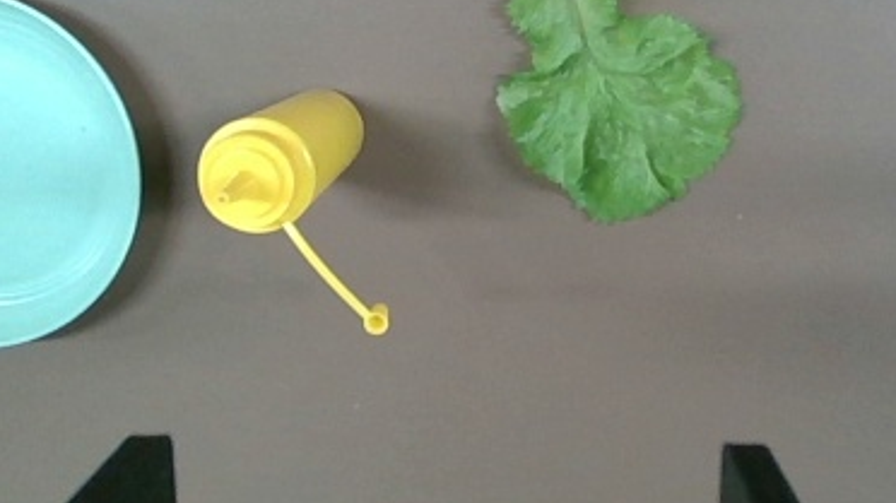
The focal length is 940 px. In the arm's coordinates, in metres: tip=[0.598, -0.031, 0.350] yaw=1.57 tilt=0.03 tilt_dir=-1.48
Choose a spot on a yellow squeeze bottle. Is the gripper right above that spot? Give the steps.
Yellow squeeze bottle: pixel (266, 162)
Spot straight below the gripper: (509, 156)
Offset right in the picture ≈ -0.090 m
Offset up in the picture ≈ 0.023 m
Picture right, in the arm's axes = (cos(yaw), sin(yaw)) = (cos(1.57), sin(1.57)) = (0.001, 1.000)
Picture up, in the arm's axes = (-sin(yaw), cos(yaw)) = (-1.000, 0.001)
Move = offset right × picture right + offset up × picture up = -0.090 × (0.001, 1.000) + 0.023 × (-1.000, 0.001) = (-0.023, -0.090) m
Goal = tip + move = (0.598, -0.031) + (-0.023, -0.090) = (0.575, -0.121) m
Length of the move = √((-0.023)² + (-0.090)²) = 0.093 m
Lined up (within 0.02 m)? 0.093 ≥ 0.02, so no
